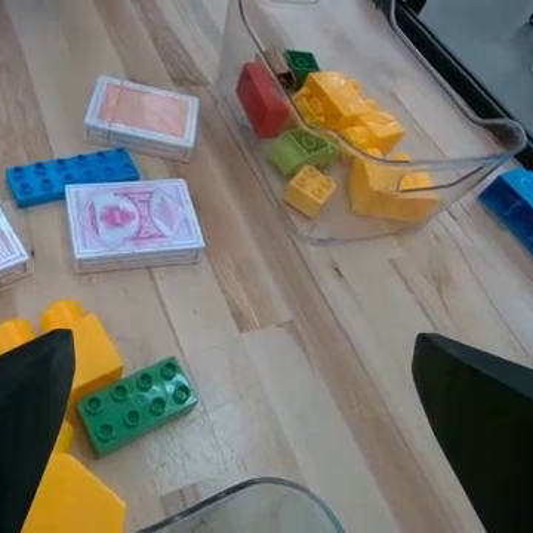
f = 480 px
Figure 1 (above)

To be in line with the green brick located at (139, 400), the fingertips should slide 1.8 inches left.
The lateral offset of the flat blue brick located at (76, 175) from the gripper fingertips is 4.2 inches left.
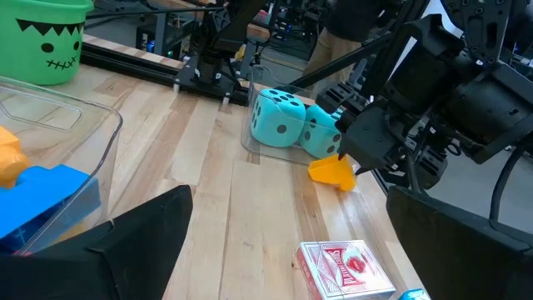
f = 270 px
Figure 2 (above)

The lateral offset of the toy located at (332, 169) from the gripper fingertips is 3.6 inches right.
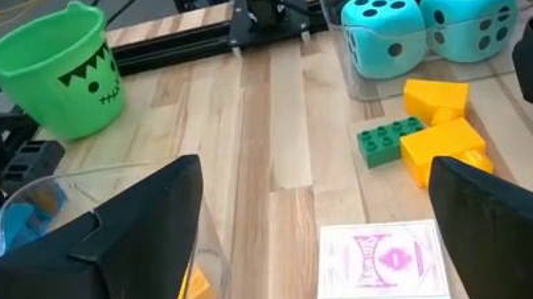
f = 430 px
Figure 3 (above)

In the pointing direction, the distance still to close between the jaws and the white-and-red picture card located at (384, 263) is 6.5 inches.
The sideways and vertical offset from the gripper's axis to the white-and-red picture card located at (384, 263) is 2.6 inches right and 6.6 inches down.
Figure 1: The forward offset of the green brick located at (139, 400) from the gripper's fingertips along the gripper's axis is 5.4 inches.
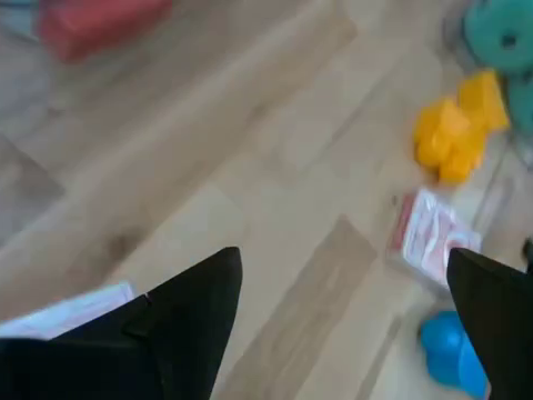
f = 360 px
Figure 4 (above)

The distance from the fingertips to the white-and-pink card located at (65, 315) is 5.3 inches.
